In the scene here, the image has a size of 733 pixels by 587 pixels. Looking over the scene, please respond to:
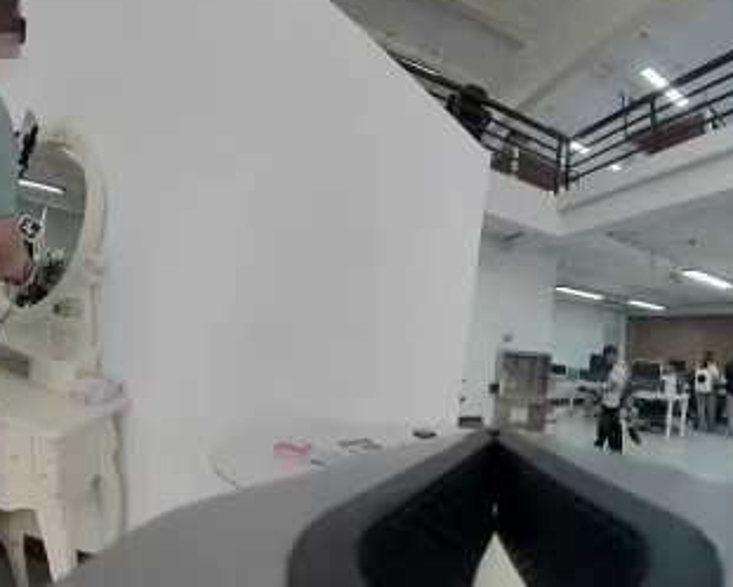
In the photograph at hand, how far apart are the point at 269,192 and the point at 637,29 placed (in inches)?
173.87

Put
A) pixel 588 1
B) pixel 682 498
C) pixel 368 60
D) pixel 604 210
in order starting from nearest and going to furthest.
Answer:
pixel 682 498
pixel 368 60
pixel 604 210
pixel 588 1

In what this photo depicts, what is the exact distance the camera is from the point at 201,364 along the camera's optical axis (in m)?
1.269

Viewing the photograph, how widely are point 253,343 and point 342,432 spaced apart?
43.9cm

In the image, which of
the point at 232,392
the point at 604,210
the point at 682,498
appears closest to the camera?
the point at 682,498

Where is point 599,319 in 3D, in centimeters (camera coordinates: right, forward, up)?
(371.3, 492.2, -49.4)

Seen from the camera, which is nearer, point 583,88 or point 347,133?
point 347,133

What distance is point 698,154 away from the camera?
63.70 inches

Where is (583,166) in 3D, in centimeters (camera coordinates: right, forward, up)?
(235.0, 330.3, 145.3)

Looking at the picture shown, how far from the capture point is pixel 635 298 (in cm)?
458.2

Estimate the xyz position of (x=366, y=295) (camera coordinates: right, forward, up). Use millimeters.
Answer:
(-1, 1390, -9)

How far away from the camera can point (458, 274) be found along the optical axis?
146.9 cm

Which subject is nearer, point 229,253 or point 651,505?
point 651,505

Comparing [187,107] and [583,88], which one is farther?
[583,88]

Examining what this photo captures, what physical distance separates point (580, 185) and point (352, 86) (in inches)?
101.69

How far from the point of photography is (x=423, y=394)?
1.406m

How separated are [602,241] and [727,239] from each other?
1.525 m

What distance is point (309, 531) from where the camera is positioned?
66 millimetres

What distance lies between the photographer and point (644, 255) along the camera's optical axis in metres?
3.508

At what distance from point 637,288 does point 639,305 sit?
339 mm

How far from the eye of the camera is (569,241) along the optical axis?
10.956ft

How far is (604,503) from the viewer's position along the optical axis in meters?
0.057

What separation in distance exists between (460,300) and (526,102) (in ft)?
14.822
